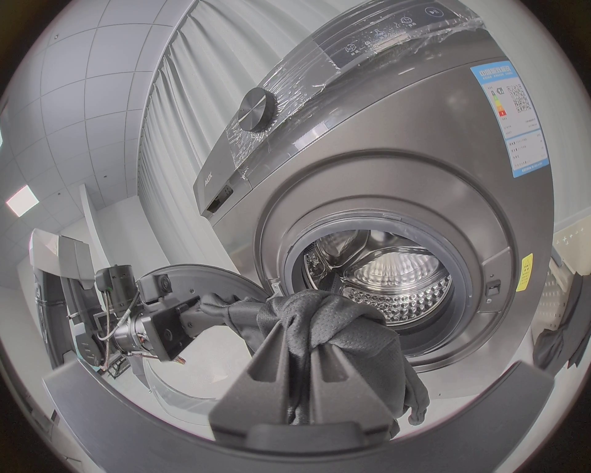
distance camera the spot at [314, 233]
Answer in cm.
23 cm
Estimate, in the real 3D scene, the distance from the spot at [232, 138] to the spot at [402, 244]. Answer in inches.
20 in
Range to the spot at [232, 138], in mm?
222 mm
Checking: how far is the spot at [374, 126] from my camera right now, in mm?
126 mm
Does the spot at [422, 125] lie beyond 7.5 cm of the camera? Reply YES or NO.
YES
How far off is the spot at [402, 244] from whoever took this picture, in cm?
44 cm
